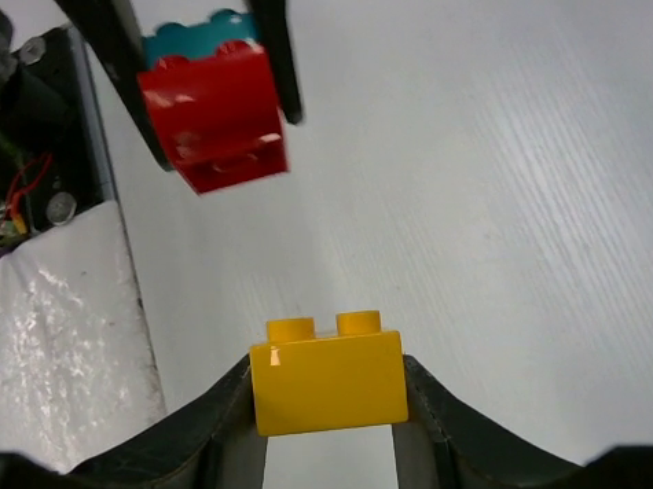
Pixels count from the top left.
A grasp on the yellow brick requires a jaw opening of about 2cm.
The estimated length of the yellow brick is 3cm.
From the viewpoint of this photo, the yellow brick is 11cm away.
